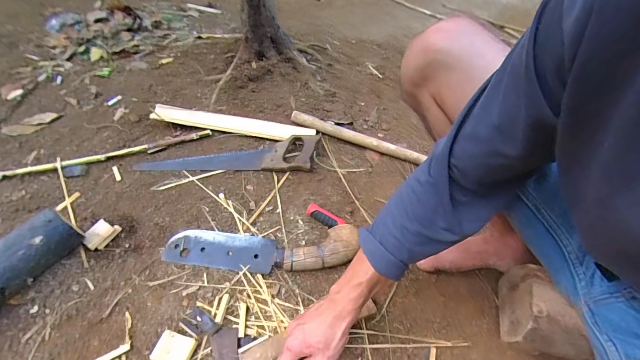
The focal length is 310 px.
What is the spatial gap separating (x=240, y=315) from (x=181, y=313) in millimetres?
101

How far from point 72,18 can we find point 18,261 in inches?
50.33

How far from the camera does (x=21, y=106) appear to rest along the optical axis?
0.897 metres

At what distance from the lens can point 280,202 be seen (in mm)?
681

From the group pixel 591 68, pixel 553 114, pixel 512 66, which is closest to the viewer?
pixel 591 68

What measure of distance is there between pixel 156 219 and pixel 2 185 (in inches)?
14.73

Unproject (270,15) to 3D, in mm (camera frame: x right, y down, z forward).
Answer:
(-134, -444, 846)

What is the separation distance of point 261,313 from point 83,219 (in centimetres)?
43.2

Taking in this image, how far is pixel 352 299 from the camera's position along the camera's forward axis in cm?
42.2

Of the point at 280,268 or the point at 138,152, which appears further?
the point at 138,152

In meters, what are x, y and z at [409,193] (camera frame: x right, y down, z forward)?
(0.114, 0.017, 0.399)

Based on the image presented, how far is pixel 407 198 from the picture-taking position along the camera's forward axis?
0.397 meters

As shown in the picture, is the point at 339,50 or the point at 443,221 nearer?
the point at 443,221

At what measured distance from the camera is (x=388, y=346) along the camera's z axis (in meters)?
0.526

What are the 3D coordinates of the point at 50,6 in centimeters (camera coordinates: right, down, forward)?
(-130.9, -84.4, 152.0)

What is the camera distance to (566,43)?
216mm

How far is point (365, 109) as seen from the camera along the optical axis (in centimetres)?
91.5

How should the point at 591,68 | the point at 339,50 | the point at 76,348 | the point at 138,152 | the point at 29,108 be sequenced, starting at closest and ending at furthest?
1. the point at 591,68
2. the point at 76,348
3. the point at 138,152
4. the point at 29,108
5. the point at 339,50

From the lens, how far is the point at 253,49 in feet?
2.850

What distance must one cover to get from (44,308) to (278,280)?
39.6cm

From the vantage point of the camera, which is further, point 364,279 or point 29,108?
point 29,108

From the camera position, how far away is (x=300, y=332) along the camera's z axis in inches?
17.14

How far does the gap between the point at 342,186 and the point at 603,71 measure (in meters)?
0.544
